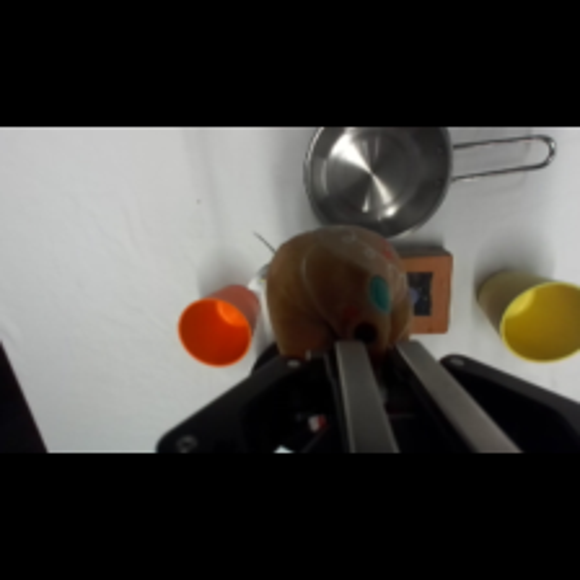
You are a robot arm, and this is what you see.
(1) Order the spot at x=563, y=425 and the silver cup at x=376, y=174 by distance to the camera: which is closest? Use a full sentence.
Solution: Of the spot at x=563, y=425 and the silver cup at x=376, y=174, the lower depth value goes to the spot at x=563, y=425.
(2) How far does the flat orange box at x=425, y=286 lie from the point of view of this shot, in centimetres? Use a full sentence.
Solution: Measured from the camera, the flat orange box at x=425, y=286 is 32.4 centimetres away.
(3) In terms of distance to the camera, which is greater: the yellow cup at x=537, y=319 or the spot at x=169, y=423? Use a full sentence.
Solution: For the yellow cup at x=537, y=319 versus the spot at x=169, y=423, the deeper object is the spot at x=169, y=423.
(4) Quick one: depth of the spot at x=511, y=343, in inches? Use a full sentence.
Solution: The spot at x=511, y=343 appears at a camera distance of 12.1 inches.
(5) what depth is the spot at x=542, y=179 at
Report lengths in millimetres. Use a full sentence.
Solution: In camera coordinates, the spot at x=542, y=179 has a depth of 313 millimetres.
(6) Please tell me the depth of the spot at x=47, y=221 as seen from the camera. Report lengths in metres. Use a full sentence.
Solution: The z-distance from the camera to the spot at x=47, y=221 is 0.399 metres.
